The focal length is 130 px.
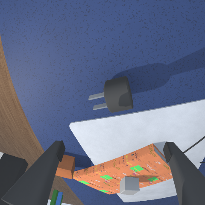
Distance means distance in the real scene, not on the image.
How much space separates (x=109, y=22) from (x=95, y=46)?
2.8 centimetres

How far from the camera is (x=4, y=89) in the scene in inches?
42.01

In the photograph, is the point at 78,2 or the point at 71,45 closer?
the point at 78,2

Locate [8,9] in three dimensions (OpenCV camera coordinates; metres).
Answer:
(-0.112, -0.107, 0.103)

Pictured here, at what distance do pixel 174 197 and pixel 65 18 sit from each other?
2.144ft

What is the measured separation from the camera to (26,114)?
19.2 cm

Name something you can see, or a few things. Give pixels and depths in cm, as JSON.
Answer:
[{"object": "block", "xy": [66, 167], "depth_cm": 22.2}, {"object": "plug", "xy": [115, 95], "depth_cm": 11.7}, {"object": "cube", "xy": [129, 186], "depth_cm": 22.0}, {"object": "book", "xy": [127, 166], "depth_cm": 21.4}]

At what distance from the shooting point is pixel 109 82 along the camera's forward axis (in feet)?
0.418

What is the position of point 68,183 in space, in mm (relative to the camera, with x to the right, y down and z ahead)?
(-104, 240, 343)

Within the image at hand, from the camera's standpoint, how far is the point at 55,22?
0.114 metres

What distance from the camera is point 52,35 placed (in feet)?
0.400

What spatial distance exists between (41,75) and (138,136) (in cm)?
15.5

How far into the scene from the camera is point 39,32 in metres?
0.121

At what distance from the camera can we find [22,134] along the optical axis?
1.423 m

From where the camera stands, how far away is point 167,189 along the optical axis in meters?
0.328

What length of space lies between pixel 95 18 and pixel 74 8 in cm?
2.4
